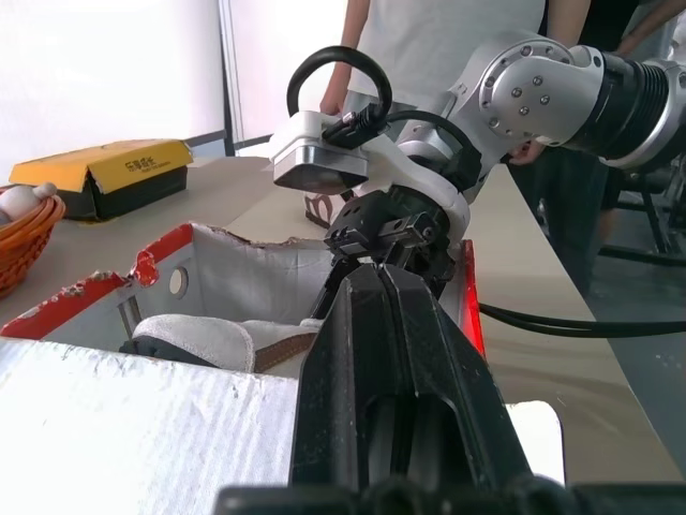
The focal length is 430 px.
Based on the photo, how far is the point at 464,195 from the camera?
0.244 m

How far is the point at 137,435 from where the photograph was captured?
12.1cm

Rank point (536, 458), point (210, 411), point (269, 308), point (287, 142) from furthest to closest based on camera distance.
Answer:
point (269, 308), point (287, 142), point (210, 411), point (536, 458)

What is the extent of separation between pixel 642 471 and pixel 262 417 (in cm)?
19.2

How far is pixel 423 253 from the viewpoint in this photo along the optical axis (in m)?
0.205

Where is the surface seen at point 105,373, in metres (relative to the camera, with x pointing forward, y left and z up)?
(0.134, 0.075, -0.037)

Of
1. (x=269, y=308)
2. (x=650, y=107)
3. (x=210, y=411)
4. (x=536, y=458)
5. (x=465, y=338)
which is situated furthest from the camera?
(x=269, y=308)

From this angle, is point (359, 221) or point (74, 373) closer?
point (74, 373)

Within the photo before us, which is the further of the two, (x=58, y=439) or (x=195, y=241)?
(x=195, y=241)

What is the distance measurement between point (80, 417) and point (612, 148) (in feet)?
0.969

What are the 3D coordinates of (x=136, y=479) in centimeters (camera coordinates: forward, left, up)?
(11.4, 5.6, -6.0)

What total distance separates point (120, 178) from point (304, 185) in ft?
1.402

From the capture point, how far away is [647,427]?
21.8 centimetres

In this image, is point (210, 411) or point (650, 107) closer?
point (210, 411)

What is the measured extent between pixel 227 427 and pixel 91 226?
488 millimetres

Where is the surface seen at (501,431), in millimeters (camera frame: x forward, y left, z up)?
(60, -23, -25)

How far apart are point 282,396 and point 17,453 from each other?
3.21 inches

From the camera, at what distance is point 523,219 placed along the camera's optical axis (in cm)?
50.8

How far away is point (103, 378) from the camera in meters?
0.133

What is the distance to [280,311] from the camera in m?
0.299

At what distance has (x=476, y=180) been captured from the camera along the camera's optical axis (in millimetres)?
247

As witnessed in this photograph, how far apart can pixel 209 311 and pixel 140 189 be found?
1.165ft

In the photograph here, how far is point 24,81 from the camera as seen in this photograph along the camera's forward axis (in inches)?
26.92
